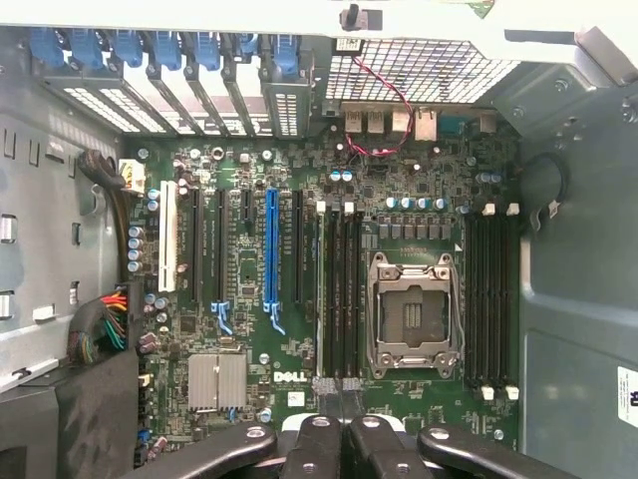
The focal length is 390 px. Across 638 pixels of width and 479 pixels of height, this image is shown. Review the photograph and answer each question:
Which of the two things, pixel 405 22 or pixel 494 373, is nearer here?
pixel 405 22

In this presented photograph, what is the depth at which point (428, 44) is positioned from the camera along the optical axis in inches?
8.32

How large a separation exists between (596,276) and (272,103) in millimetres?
233

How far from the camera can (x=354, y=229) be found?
12.63 inches

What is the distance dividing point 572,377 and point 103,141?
374 millimetres

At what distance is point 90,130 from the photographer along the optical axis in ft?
0.885

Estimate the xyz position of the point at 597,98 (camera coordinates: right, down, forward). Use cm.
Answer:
(15.3, -8.0, 21.2)

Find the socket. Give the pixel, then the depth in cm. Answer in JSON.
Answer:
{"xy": [414, 310], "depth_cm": 32.2}

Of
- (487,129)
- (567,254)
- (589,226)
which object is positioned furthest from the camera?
(487,129)

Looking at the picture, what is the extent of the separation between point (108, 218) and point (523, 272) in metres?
0.339

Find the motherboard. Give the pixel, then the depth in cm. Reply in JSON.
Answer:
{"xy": [419, 191], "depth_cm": 32.7}

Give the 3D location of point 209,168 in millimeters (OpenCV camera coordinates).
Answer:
(-89, -62, 321)

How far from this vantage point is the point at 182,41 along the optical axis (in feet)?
0.664

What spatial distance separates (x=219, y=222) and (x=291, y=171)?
0.071 meters

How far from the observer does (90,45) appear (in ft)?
0.648

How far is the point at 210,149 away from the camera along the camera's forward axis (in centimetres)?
32.1

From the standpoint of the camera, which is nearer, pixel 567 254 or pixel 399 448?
pixel 399 448

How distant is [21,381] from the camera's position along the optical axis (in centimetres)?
20.0

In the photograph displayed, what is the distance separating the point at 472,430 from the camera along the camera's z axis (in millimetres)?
325
